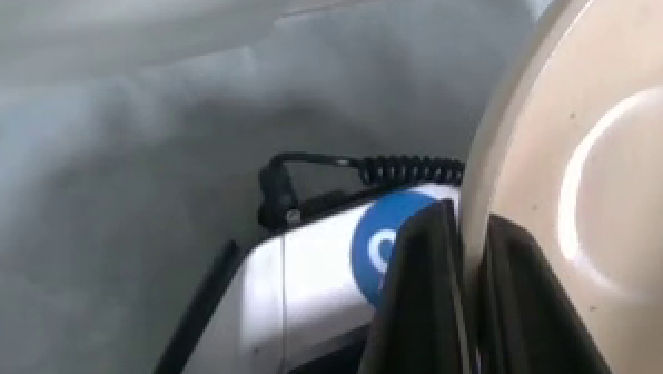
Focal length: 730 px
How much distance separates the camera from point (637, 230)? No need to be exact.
approx. 0.15 metres

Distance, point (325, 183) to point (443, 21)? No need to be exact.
approx. 0.29 metres

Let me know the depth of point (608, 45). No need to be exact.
approx. 0.12 metres

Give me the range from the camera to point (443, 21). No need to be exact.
approx. 0.76 metres

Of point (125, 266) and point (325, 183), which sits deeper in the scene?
point (125, 266)

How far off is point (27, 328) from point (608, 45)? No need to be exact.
approx. 0.60 metres

